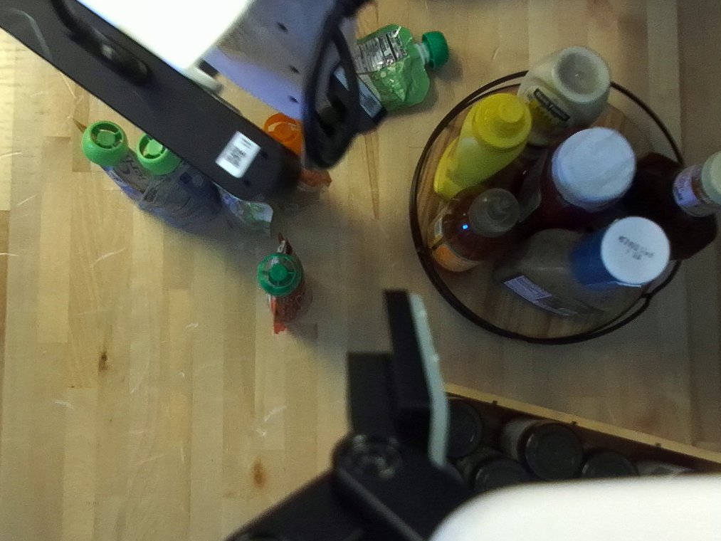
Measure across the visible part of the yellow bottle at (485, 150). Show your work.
Actual size: about 4.2 cm
Edges: (459, 134), (507, 164)
Size in the image = sqrt((507 - 459)^2 + (164 - 134)^2) = 57 px
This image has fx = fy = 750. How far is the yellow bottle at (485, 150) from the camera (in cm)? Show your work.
Depth = focal length * actual size / size in the image = 750 * 4.2 / 57 = 55.3 cm
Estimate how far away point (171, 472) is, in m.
0.668
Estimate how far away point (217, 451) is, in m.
0.670
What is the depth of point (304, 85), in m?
0.390
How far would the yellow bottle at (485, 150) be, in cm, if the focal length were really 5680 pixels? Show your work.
Depth = focal length * actual size / size in the image = 5680 * 4.2 / 57 = 418.5 cm
